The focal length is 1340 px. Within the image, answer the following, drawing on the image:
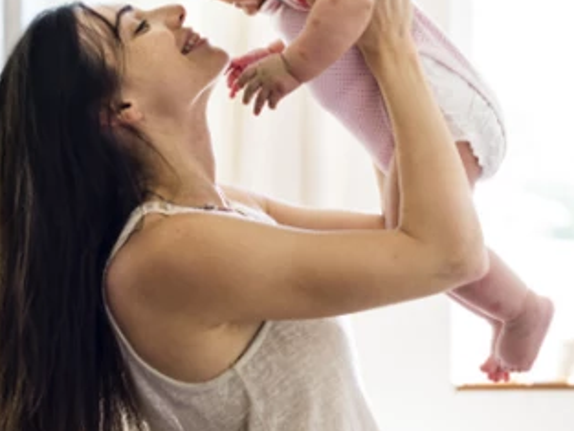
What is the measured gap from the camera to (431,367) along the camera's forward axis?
115 inches

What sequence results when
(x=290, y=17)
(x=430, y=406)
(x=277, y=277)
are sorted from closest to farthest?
1. (x=277, y=277)
2. (x=290, y=17)
3. (x=430, y=406)

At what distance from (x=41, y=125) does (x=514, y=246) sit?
79.2 inches

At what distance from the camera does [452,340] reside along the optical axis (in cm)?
303

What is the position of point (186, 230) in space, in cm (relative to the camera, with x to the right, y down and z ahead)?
(-11, 2, 140)

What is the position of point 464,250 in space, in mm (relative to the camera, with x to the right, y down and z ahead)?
(185, 36, 1407)

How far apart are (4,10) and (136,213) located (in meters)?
1.89

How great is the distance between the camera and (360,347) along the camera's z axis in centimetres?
288

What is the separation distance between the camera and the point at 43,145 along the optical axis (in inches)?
56.5

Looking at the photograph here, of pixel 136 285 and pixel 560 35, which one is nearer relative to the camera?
pixel 136 285

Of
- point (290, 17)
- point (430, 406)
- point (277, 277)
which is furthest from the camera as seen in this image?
point (430, 406)

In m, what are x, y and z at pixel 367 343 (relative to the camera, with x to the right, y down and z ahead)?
(0.17, 0.28, 2.89)

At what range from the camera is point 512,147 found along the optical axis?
3.28m

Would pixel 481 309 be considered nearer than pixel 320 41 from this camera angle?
No

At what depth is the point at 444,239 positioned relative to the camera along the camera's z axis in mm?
1395

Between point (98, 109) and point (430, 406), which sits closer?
point (98, 109)

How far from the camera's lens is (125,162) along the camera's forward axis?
4.84 ft

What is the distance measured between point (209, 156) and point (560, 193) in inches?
73.8

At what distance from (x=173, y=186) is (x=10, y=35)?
5.94ft

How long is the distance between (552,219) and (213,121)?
94 cm

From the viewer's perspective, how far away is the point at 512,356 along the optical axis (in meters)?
1.87

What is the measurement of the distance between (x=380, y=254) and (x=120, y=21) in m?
0.40

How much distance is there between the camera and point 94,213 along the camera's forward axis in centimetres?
146
